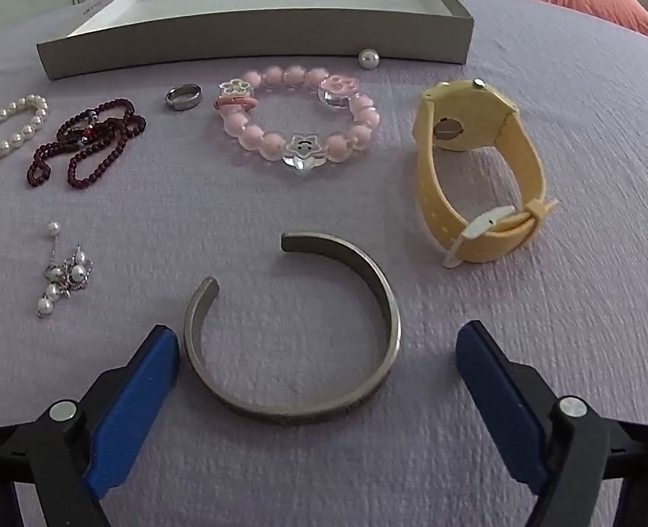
1. Nearer to camera: the surface at (294, 494), or the surface at (591, 85)? Reply in plain English.
The surface at (294, 494) is the nearer one.
2. Find which of the surface at (347, 319) and the surface at (363, 219) lies farther from the camera. Reply in plain English.
The surface at (363, 219) is deeper.
3. distance camera the surface at (395, 197)
I need it in mm. Reply in plain English.
Somewhere near 157 mm.
4. The surface at (395, 197) to the surface at (363, 219), how far (mm)? Reply in plain English.
Looks like 18 mm.
